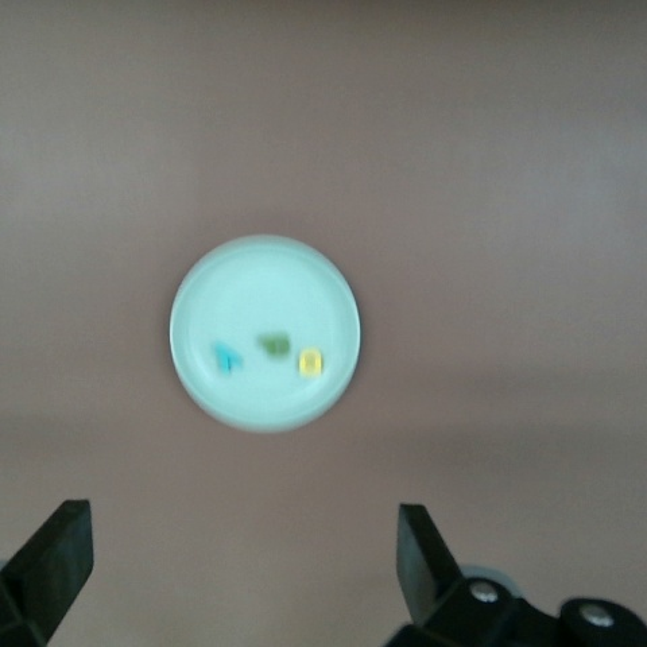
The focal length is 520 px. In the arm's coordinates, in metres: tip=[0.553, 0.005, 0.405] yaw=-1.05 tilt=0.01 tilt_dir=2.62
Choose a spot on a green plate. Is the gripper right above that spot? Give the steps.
Green plate: pixel (263, 322)
Where the gripper would land: (274, 335)
Gap right in the picture ≈ -0.010 m
Gap up in the picture ≈ 0.014 m
Picture right, in the arm's axes = (cos(yaw), sin(yaw)) = (cos(-1.05), sin(-1.05)) = (0.498, -0.867)
Picture up, in the arm's axes = (-sin(yaw), cos(yaw)) = (0.867, 0.498)
Move = gap right * picture right + gap up * picture up = -0.010 * (0.498, -0.867) + 0.014 * (0.867, 0.498) = (0.007, 0.016) m
Goal = tip + move = (0.553, 0.005) + (0.007, 0.016) = (0.560, 0.021) m
Distance to move = sqrt(0.007^2 + 0.016^2) = 0.017 m
Lined up (within 0.02 m)? 0.017 < 0.02, so yes
